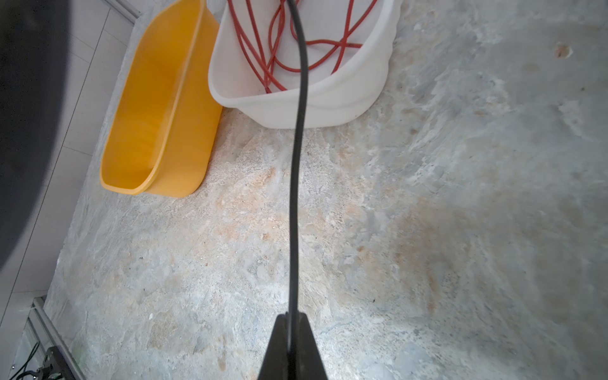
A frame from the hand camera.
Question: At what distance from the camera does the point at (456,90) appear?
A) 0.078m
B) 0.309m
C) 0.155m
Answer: C

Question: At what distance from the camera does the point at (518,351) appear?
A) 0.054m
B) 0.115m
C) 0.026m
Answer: B

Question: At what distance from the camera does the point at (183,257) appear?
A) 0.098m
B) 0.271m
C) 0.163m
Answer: B

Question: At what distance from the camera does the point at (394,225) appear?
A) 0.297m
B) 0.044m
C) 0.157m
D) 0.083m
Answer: C

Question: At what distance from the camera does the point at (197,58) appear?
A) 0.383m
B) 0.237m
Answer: B

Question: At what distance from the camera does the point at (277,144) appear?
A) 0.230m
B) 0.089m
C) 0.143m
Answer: A

